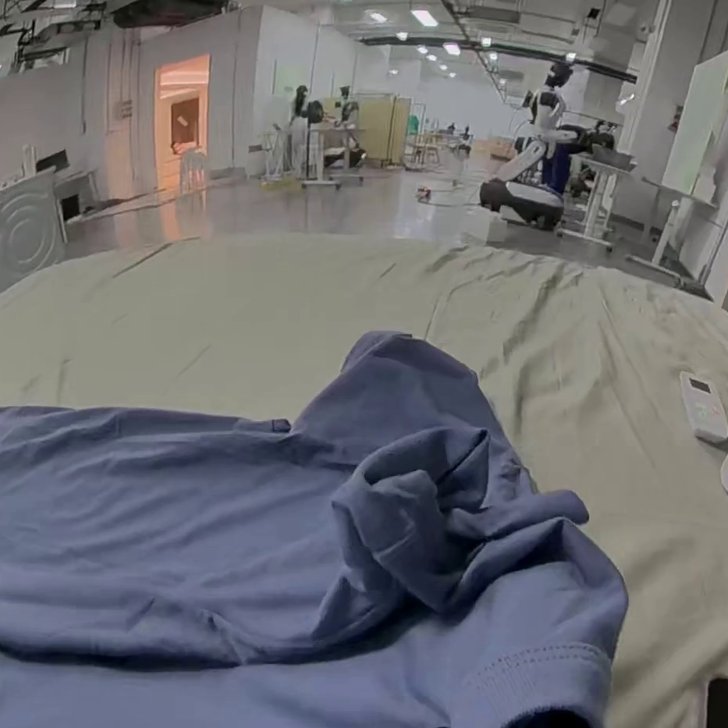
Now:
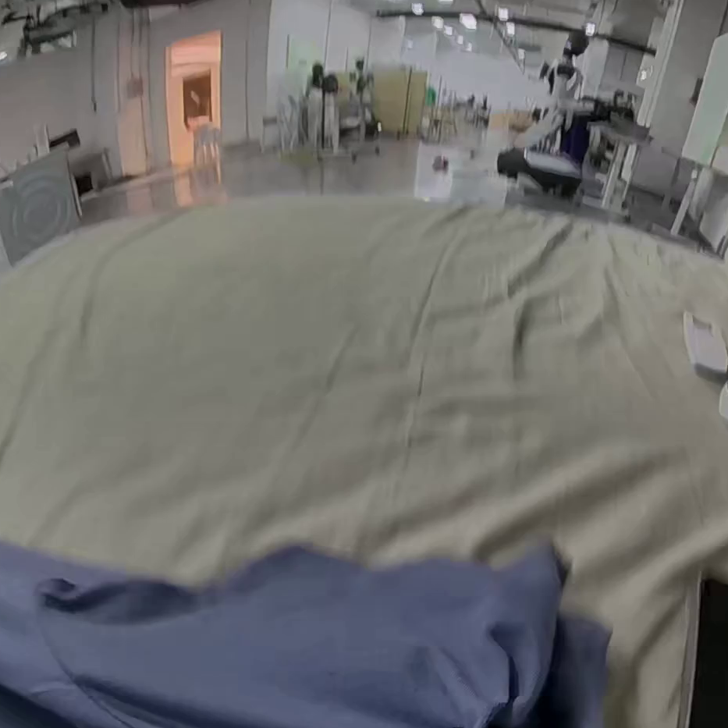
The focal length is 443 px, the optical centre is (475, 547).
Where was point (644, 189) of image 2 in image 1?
[625, 218]
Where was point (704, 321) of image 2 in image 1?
[701, 382]
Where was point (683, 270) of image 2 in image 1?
[675, 317]
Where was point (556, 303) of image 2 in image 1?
[553, 366]
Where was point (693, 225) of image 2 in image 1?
[673, 255]
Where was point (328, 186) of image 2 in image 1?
[311, 217]
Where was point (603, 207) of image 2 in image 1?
[585, 237]
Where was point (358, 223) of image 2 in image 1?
[345, 268]
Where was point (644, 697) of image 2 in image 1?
out of view
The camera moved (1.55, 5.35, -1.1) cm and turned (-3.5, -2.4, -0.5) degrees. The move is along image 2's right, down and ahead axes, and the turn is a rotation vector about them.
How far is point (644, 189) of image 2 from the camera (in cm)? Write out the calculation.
Match in image 1: (625, 218)
Lens distortion: too large to triangulate
Estimated depth: about 370.9 cm
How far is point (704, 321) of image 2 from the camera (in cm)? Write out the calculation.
Match in image 1: (701, 382)
Lens distortion: too large to triangulate
Estimated depth: about 51.7 cm
